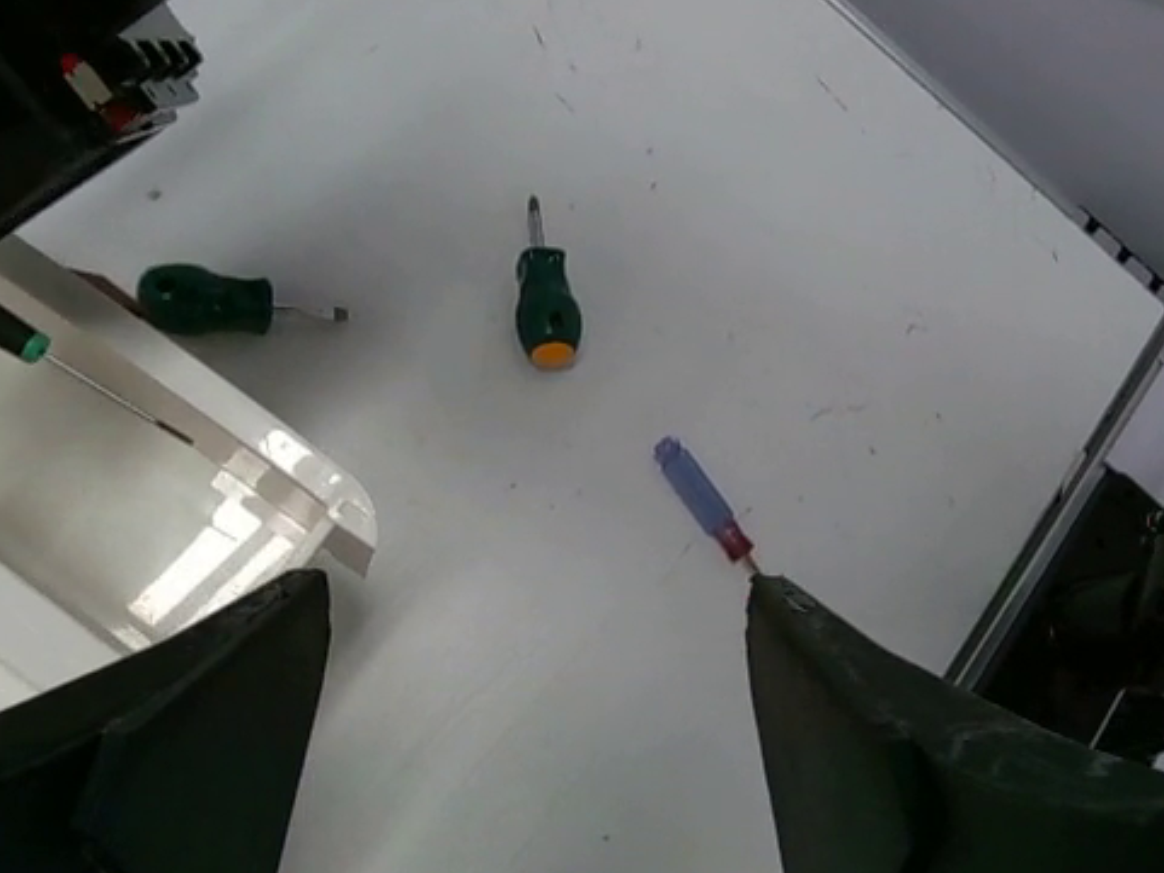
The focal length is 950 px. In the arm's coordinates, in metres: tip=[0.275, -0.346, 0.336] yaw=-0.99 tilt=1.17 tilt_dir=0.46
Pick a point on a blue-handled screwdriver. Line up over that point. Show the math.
Blue-handled screwdriver: at (695, 496)
Where the gripper would land: (382, 700)
Gap right in the image ≈ 0.156 m
Gap up in the image ≈ 0.106 m
Image right, in the arm's axes = (cos(yaw), sin(yaw)) = (cos(-0.99), sin(-0.99)) = (0.549, -0.836)
Image up, in the arm's axes = (-sin(yaw), cos(yaw)) = (0.836, 0.549)
Move = gap right × image right + gap up × image up = 0.156 × (0.549, -0.836) + 0.106 × (0.836, 0.549) = (0.174, -0.072) m
Goal = tip + move = (0.275, -0.346) + (0.174, -0.072) = (0.449, -0.418) m
Distance to move = √(0.174² + (-0.072)²) = 0.188 m
Lined up before moving (within 0.02 m)? 0.188 ≥ 0.02, so no
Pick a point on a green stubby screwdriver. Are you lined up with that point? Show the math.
Green stubby screwdriver: at (211, 298)
Where the gripper would land: (382, 700)
Gap right in the image ≈ -0.092 m
Gap up in the image ≈ 0.181 m
Image right, in the arm's axes = (cos(yaw), sin(yaw)) = (cos(-0.99), sin(-0.99)) = (0.549, -0.836)
Image up, in the arm's axes = (-sin(yaw), cos(yaw)) = (0.836, 0.549)
Move = gap right × image right + gap up × image up = -0.092 × (0.549, -0.836) + 0.181 × (0.836, 0.549) = (0.101, 0.176) m
Goal = tip + move = (0.275, -0.346) + (0.101, 0.176) = (0.376, -0.170) m
Distance to move = √(0.101² + 0.176²) = 0.203 m
Lined up (within 0.02 m)? 0.203 ≥ 0.02, so no
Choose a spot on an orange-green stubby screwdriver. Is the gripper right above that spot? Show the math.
Orange-green stubby screwdriver: at (543, 310)
Where the gripper would land: (382, 700)
Gap right in the image ≈ 0.067 m
Gap up in the image ≈ 0.189 m
Image right, in the arm's axes = (cos(yaw), sin(yaw)) = (cos(-0.99), sin(-0.99)) = (0.549, -0.836)
Image up, in the arm's axes = (-sin(yaw), cos(yaw)) = (0.836, 0.549)
Move = gap right × image right + gap up × image up = 0.067 × (0.549, -0.836) + 0.189 × (0.836, 0.549) = (0.195, 0.048) m
Goal = tip + move = (0.275, -0.346) + (0.195, 0.048) = (0.470, -0.298) m
Distance to move = √(0.195² + 0.048²) = 0.201 m
Lined up (within 0.02 m)? 0.201 ≥ 0.02, so no
